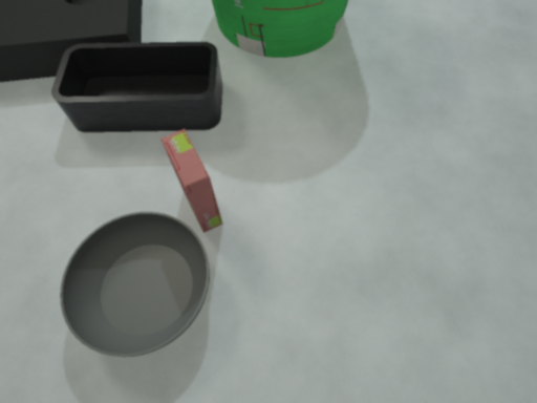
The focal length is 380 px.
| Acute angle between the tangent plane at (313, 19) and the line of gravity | 6 deg |
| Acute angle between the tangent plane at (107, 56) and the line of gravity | 0 deg |
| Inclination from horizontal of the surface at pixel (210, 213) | 90 deg |
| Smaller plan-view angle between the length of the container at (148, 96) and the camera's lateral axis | 1 deg |
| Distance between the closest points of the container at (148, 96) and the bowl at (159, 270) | 0.091 m |
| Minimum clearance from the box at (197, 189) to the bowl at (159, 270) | 0.008 m |
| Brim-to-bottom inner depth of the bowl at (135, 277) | 0.024 m |
